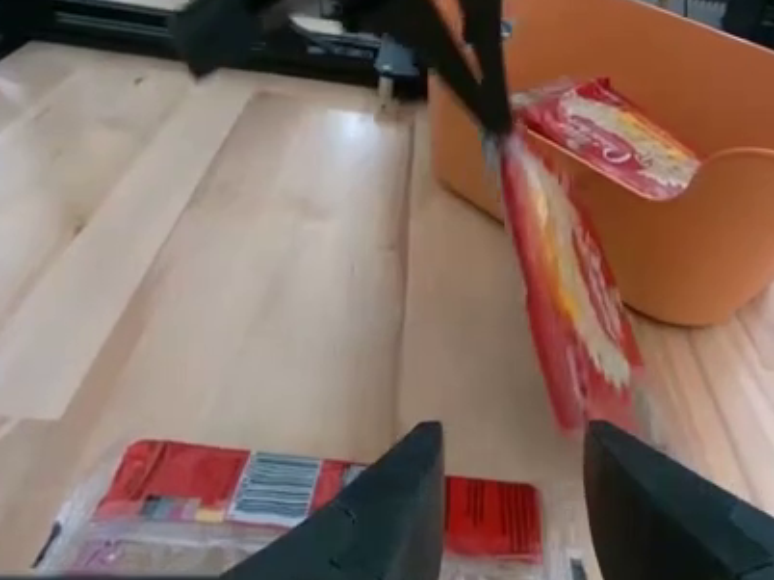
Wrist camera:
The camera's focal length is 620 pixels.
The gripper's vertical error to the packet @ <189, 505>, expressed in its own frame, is 7.5cm down.
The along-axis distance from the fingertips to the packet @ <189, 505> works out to 8.6cm.
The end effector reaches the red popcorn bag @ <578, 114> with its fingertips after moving 6.4cm to the right, 4.9cm up and 33.3cm forward.
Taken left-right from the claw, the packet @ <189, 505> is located 10.6cm to the left.
